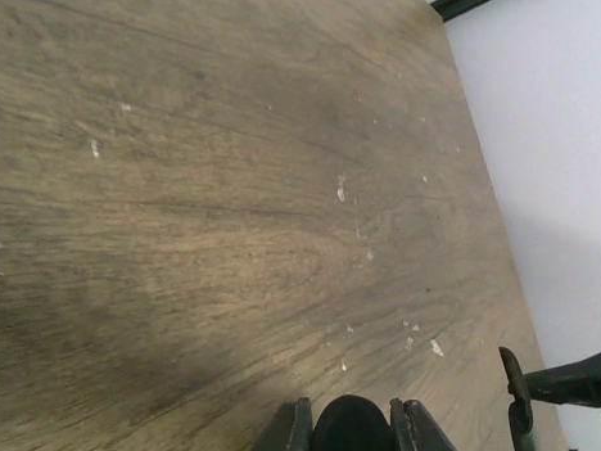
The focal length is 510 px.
**Question:** Distance from the spot at pixel (579, 316) to the spot at pixel (429, 76)? Use millimeters.
**Answer:** 427 mm

**Question:** Which is farther out, the spot at pixel (495, 49) or the spot at pixel (429, 76)?
**Answer:** The spot at pixel (495, 49)

**Question:** Okay, the spot at pixel (189, 415) versus the spot at pixel (394, 21): which one's closer to the camera?
**Answer:** The spot at pixel (189, 415)

**Question:** How far is the spot at pixel (579, 316) from me, looking through this camera? Use millimeters.
**Answer:** 712 mm

**Question:** At what distance from the camera does the spot at pixel (452, 382) appear? Use millimeters.
**Answer:** 376 mm

